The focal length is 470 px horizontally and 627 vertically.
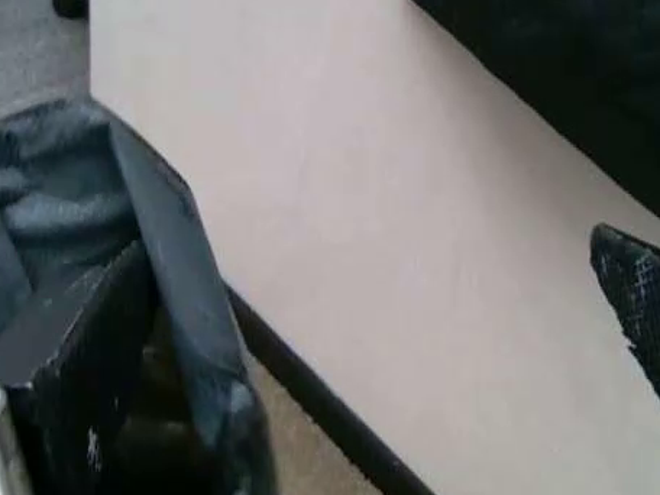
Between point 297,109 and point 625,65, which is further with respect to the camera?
point 297,109

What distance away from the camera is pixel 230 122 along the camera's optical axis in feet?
1.72

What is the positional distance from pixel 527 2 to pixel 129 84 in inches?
19.43

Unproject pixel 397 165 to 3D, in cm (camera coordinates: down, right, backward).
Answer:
(-5.6, 6.1, -42.5)

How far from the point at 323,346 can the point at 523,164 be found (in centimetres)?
28.6

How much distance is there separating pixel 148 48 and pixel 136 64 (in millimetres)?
32

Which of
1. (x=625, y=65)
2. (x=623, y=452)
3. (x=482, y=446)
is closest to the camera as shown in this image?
(x=625, y=65)

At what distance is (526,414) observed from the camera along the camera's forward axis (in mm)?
436

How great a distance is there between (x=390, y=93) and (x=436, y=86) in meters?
0.04

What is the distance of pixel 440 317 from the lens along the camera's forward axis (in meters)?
0.45

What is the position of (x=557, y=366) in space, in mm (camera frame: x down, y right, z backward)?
(76, 194, -404)

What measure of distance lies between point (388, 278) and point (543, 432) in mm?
175

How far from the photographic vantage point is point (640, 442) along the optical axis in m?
0.38

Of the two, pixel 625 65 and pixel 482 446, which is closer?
pixel 625 65

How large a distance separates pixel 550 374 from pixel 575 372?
2.0 centimetres

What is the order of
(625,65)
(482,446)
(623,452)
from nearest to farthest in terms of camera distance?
(625,65)
(623,452)
(482,446)

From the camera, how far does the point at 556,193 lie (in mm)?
357

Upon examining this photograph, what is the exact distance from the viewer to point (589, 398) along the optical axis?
396mm

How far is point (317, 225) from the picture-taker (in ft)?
1.64

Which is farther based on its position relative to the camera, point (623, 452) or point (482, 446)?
point (482, 446)

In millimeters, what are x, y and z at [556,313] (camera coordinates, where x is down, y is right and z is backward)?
(40, 186, -388)

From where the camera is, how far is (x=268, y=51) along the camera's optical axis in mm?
462

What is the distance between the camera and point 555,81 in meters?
0.29
